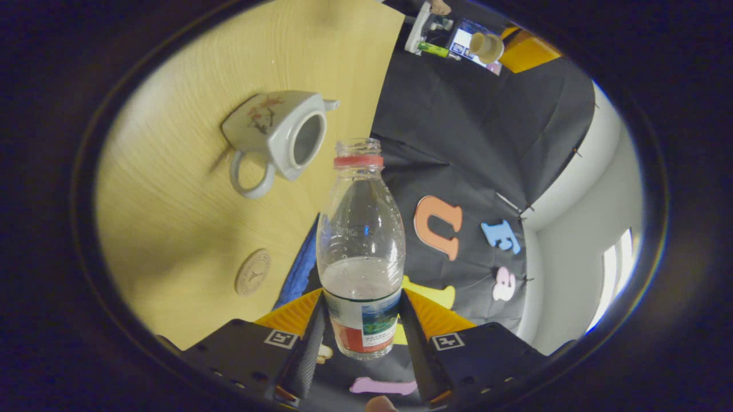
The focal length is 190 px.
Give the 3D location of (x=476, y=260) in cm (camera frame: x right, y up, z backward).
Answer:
(60.1, -31.1, -85.2)

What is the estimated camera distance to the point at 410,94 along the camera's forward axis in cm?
80.6

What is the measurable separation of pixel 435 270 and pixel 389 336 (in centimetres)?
71.6

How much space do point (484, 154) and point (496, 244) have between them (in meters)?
0.694

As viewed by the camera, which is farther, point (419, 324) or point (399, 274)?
point (399, 274)

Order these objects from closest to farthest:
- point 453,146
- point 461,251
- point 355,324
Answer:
point 355,324 → point 461,251 → point 453,146

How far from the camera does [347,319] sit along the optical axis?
4.07 inches

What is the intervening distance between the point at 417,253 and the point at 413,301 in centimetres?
68.5

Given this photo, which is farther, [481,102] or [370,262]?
[481,102]

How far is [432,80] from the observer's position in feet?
2.255

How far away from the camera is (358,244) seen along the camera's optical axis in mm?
99

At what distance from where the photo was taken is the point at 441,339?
6.3cm

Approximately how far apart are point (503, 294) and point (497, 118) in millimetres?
1197

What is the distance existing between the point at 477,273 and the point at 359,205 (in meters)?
1.003

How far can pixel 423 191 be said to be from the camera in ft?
3.121

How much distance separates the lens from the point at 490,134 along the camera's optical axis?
85.2cm

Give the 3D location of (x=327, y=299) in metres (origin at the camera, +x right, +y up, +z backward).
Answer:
(-0.028, -0.070, -0.111)

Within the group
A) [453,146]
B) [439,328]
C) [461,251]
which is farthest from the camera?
[453,146]

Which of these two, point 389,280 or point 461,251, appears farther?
point 461,251

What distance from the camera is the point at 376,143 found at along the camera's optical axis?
0.353ft

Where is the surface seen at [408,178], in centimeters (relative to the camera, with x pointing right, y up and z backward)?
(21.9, 20.0, -97.0)

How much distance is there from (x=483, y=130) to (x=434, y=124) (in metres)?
0.313

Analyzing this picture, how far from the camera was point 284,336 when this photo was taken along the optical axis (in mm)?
62
